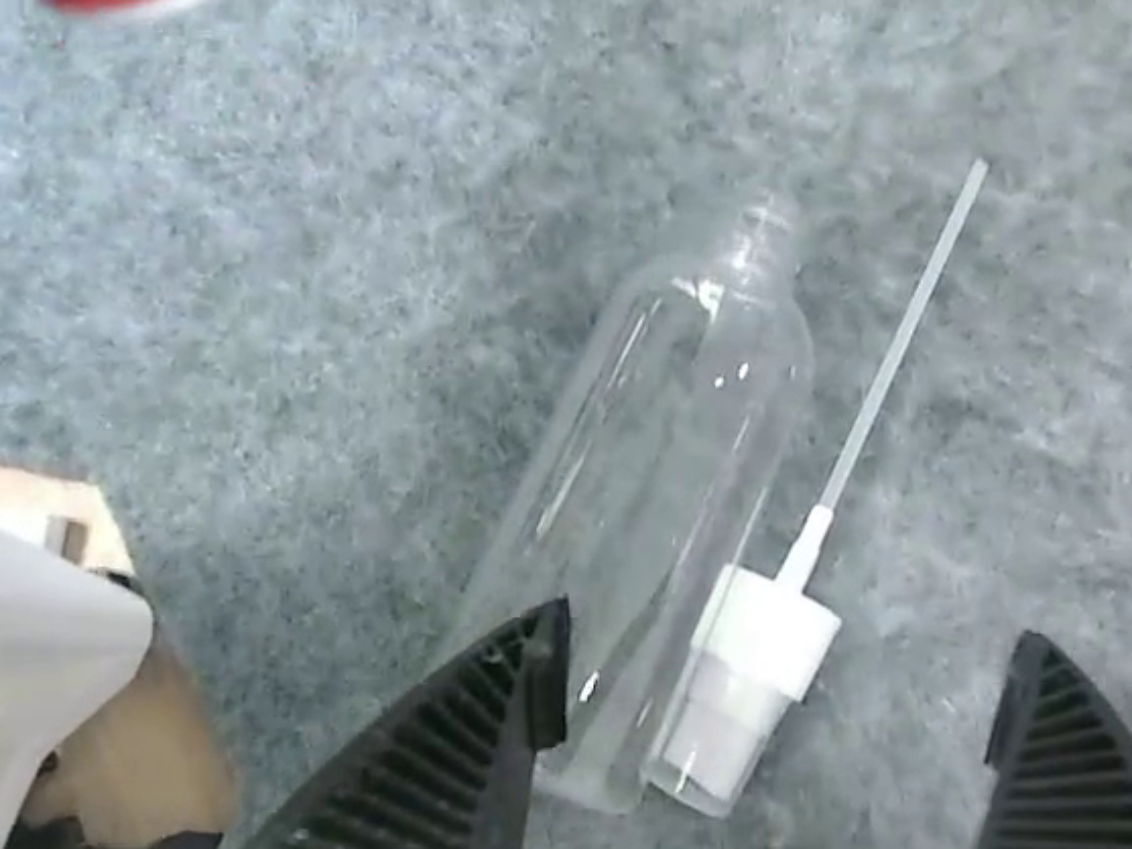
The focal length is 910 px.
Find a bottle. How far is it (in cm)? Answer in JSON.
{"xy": [639, 498], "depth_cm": 17.9}
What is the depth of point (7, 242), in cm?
18.7
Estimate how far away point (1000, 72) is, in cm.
20.2
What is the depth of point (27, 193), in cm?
18.9
